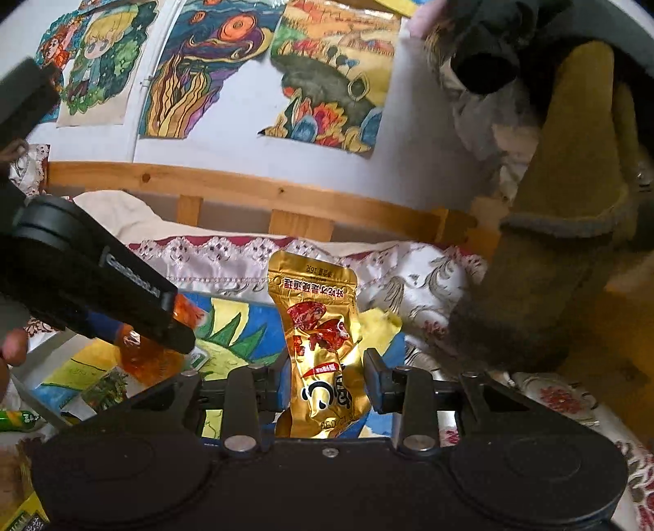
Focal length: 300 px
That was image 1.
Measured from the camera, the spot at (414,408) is 7.2 cm away.
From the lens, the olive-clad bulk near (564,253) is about 18.8 cm away.
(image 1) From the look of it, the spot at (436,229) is 59.1 cm from the camera.
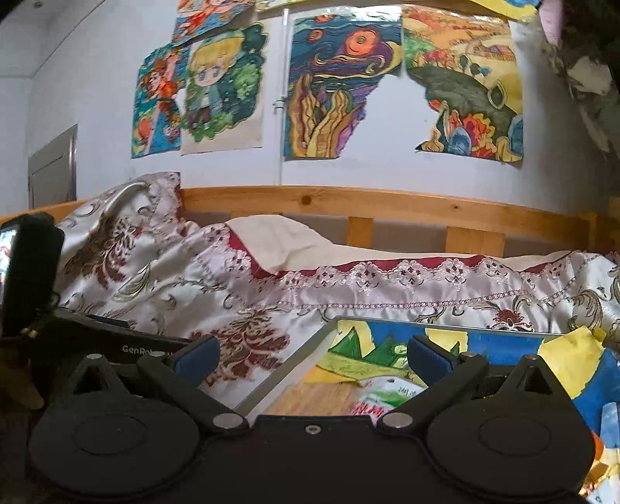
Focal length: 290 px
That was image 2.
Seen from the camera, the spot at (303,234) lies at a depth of 55.3 cm.
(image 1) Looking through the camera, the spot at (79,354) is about 25.6 cm away.
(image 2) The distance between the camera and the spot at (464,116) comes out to 47.9 cm.
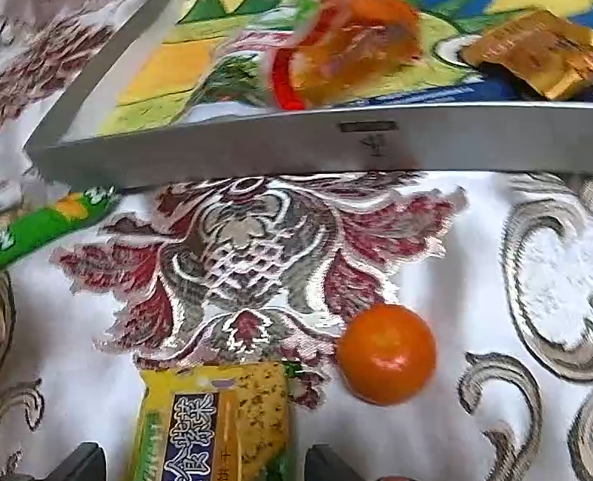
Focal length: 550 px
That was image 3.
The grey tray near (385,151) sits 23.1 cm from the camera.
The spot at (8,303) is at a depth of 21.9 cm.
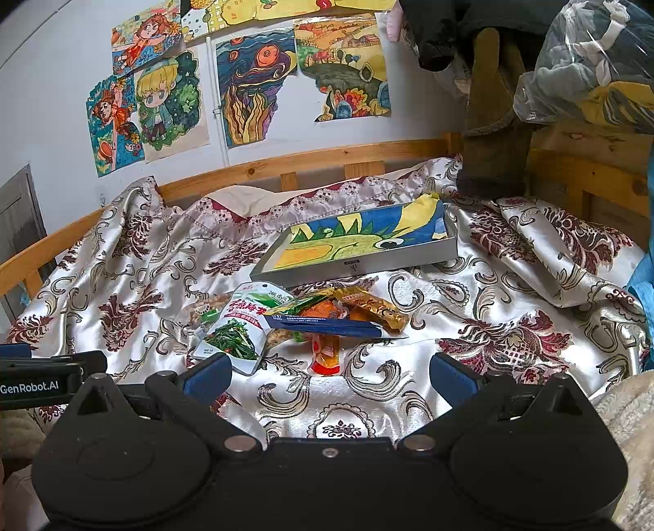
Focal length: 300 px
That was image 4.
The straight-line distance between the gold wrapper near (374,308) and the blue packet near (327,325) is 7.2 cm.
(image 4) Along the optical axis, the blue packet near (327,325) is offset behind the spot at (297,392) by 4.5 cm.
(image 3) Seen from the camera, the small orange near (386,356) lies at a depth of 17.8 cm.
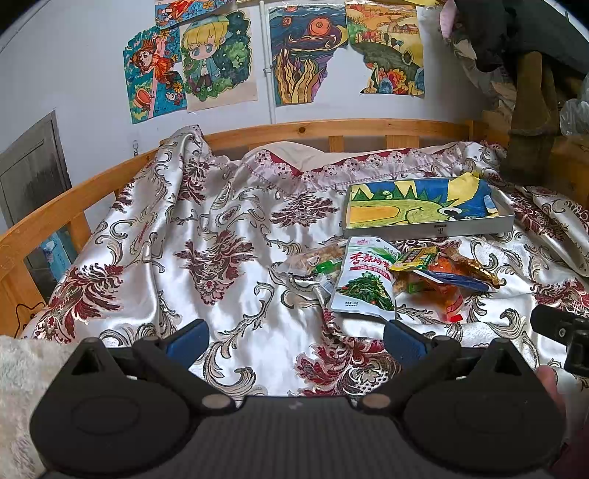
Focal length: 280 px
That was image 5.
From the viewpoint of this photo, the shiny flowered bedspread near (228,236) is 51.0 cm away.
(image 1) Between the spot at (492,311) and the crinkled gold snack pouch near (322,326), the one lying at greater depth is the spot at (492,311).
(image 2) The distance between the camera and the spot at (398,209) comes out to 51.6 cm.
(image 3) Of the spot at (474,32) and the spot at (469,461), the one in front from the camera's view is the spot at (469,461).
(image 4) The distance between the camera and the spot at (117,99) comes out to 76.1 cm.
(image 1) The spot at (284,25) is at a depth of 48.6 cm.
